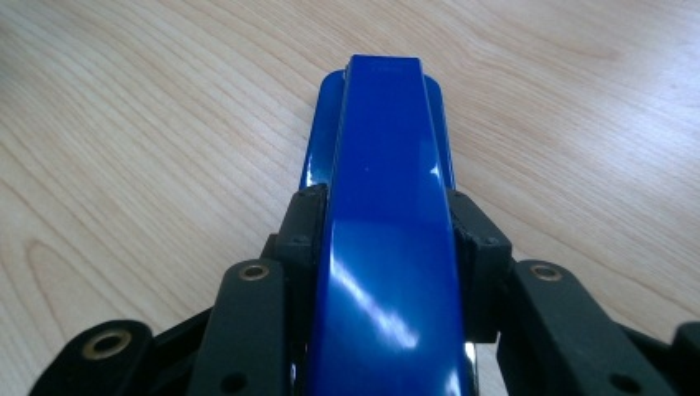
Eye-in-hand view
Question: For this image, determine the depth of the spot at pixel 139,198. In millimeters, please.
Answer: 131 millimeters

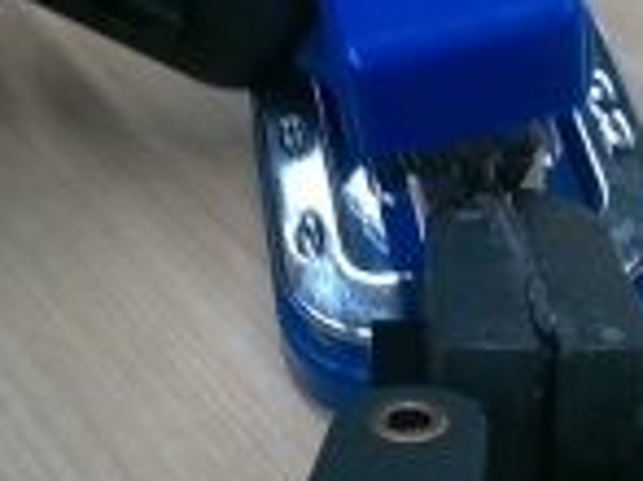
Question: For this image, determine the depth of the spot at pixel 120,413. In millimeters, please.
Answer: 138 millimeters

